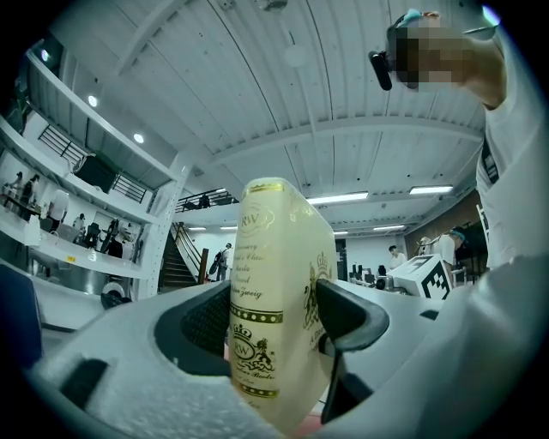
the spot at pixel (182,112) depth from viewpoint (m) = 1.23
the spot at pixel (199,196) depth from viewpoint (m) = 5.51
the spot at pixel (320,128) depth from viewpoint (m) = 1.35
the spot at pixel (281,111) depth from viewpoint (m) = 1.30
